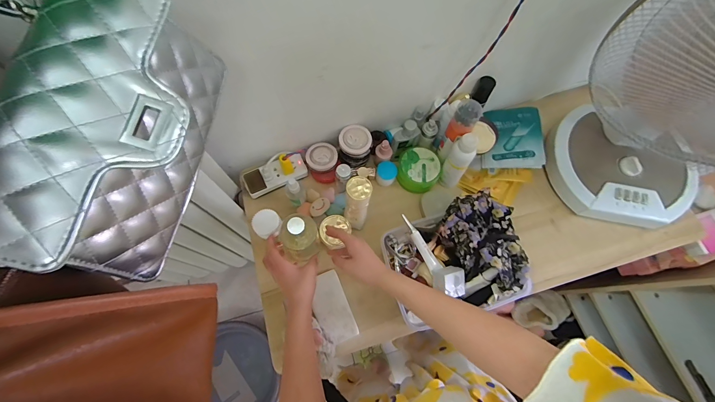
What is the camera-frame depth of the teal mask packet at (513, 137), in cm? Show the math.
Opposite edges: (481, 156), (545, 155)
Actual span across the view ≈ 15.7 cm
Apparent span = √((545 - 481)² + (156 - 155)²) = 64 px
Focal length ≈ 310 px
Depth = focal length × actual span / apparent span = 310 × 15.7 / 64 = 76.0 cm
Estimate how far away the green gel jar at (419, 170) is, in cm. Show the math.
Opposite edges: (418, 146), (418, 193)
Actual span across the view ≈ 11.0 cm
Apparent span = 193 - 146 = 47 px
Depth = focal length × actual span / apparent span = 310 × 11.0 / 47 = 72.6 cm
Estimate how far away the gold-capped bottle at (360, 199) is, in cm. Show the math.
Opposite edges: (364, 177), (352, 227)
Actual span across the view ≈ 10.1 cm
Apparent span = √((364 - 352)² + (227 - 177)²) = 51 px
Depth = focal length × actual span / apparent span = 310 × 10.1 / 51 = 61.4 cm
